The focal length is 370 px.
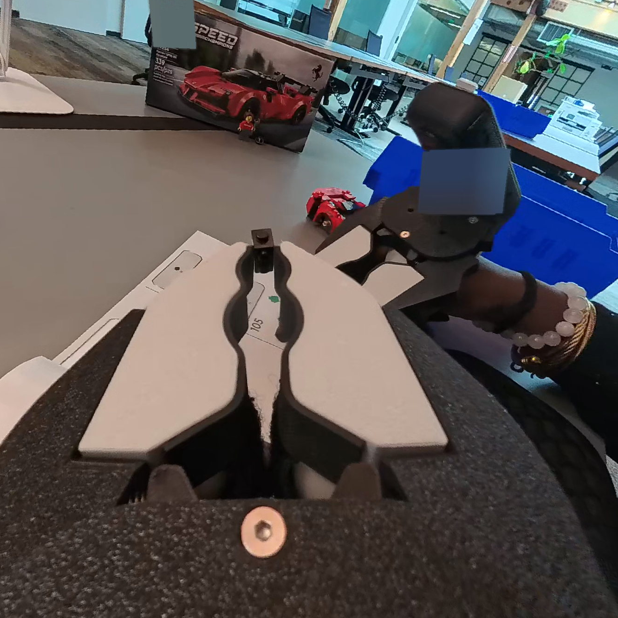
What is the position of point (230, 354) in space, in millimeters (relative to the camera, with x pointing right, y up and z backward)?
(-18, -10, -82)

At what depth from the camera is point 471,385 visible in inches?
3.17

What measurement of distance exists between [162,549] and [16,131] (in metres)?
0.45

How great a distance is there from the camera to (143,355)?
0.08 meters

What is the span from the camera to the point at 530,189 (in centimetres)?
59.1

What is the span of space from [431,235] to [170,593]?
0.24 metres

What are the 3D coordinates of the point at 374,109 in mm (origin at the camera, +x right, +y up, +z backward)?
(757, 2422, -4415)

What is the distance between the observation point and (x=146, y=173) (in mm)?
363

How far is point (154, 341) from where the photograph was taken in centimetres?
8.3

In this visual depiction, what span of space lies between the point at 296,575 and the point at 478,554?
0.076ft

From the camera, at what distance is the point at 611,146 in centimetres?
273.5

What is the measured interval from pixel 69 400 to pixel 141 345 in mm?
18

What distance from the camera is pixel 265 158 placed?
53.6 centimetres

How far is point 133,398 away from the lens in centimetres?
7.1

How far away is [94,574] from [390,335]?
0.07 meters

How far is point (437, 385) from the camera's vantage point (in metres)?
0.08

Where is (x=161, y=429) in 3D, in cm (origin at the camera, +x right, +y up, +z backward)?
(-2.7, -2.1, -6.7)
